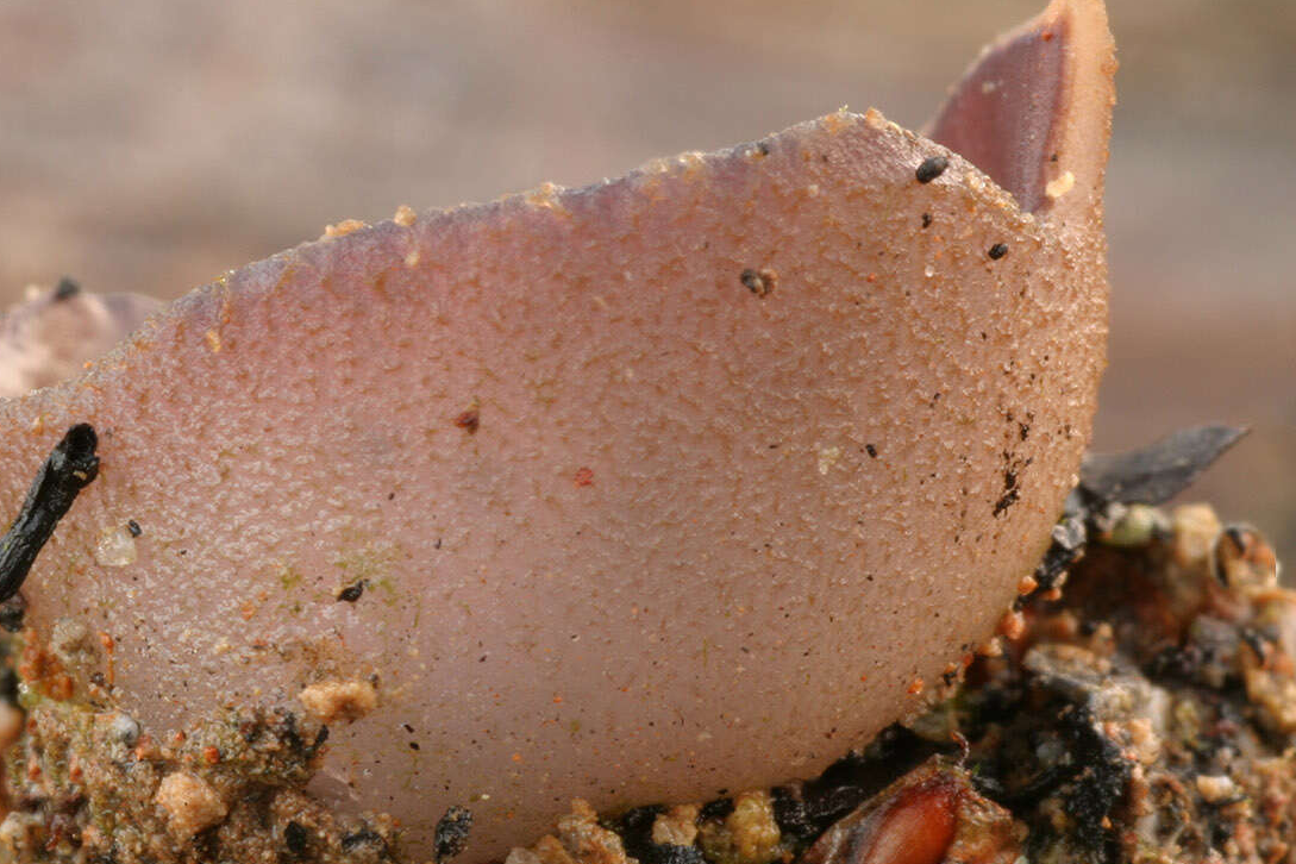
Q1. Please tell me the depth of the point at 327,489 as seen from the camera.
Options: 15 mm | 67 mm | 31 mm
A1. 31 mm

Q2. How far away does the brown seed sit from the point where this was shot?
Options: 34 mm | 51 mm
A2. 34 mm

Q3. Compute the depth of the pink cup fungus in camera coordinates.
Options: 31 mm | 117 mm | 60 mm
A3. 31 mm

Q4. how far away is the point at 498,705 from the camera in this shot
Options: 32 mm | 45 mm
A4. 32 mm

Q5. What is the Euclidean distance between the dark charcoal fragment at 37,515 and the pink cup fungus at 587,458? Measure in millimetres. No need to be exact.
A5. 8 mm

